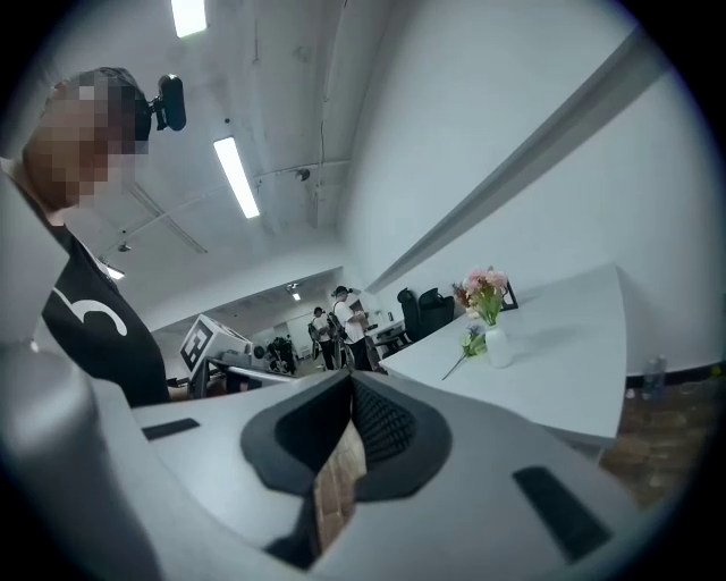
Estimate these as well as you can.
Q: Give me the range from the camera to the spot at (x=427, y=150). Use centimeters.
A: 102.2 centimeters
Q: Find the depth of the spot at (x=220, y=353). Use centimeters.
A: 15.2 centimeters
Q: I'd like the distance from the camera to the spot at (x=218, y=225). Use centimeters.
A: 242.7 centimeters
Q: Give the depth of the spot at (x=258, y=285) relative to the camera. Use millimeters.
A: 3016 millimeters
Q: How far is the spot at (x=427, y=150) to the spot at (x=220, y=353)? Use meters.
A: 1.561 meters
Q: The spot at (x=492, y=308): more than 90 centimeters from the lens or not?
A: no
